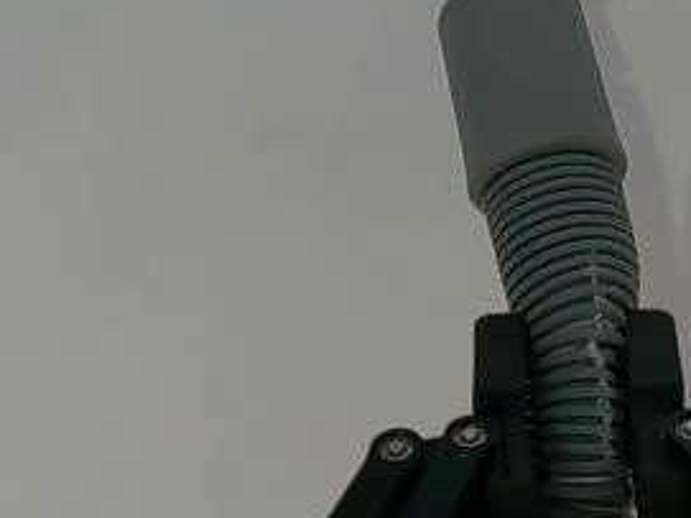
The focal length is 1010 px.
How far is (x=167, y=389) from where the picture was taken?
11.45 inches

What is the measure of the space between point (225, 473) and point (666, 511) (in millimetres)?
156

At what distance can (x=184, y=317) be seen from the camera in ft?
0.978

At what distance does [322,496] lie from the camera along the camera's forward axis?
27.4cm

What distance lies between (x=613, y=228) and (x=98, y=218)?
0.611ft

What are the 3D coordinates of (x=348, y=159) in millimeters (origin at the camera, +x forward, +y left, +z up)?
(313, -1, 31)

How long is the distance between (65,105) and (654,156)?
0.185m

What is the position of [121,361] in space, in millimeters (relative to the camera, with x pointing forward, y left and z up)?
(295, 61, -28)

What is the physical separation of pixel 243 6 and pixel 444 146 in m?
0.084

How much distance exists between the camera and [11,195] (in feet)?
1.048

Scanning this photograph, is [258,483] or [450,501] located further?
[258,483]

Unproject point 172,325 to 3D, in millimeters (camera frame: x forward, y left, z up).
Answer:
(298, 47, -18)

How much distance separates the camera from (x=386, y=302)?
294mm

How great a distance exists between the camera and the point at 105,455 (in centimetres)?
28.6

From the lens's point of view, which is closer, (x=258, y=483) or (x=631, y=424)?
(x=631, y=424)

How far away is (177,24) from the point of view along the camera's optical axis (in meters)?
0.338

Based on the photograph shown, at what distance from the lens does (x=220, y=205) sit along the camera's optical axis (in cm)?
31.1

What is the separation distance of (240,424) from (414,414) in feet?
0.154

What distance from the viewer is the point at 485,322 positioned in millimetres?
169

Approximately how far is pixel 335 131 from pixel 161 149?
0.172 ft

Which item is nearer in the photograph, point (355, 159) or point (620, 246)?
point (620, 246)
